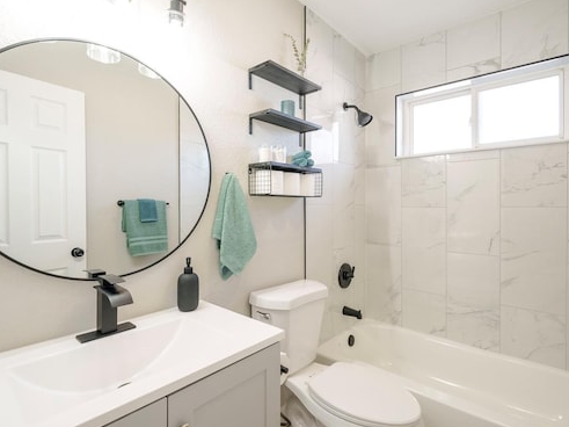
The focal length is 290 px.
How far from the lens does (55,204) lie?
93 cm

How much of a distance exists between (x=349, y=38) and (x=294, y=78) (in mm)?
956

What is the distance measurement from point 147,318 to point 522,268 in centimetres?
209

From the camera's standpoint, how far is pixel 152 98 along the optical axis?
1.15 m

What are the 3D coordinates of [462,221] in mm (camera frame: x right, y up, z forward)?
(1227, -49, 1989)

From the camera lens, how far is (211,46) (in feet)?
4.43

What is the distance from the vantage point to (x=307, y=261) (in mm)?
1897

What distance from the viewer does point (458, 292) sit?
2026mm

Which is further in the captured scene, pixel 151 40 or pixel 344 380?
pixel 344 380

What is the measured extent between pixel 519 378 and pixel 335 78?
7.46 ft

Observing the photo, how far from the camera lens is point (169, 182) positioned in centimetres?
121

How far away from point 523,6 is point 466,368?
2.33m

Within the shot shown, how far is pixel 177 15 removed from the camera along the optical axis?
1108mm

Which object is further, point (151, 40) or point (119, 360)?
point (151, 40)

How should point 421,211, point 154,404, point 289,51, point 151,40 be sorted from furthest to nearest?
point 421,211
point 289,51
point 151,40
point 154,404

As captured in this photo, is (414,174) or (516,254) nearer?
(516,254)

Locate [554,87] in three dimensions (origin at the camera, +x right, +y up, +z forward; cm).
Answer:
(167, 78, 176)

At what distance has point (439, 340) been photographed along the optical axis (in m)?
2.08

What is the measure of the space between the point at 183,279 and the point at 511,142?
2091mm

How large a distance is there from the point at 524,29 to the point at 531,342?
193 centimetres

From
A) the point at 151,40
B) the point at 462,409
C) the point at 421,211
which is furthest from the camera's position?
the point at 421,211

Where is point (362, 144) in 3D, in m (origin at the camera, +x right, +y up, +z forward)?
(0.65, 0.58, 2.40)

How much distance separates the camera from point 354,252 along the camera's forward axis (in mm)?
2327
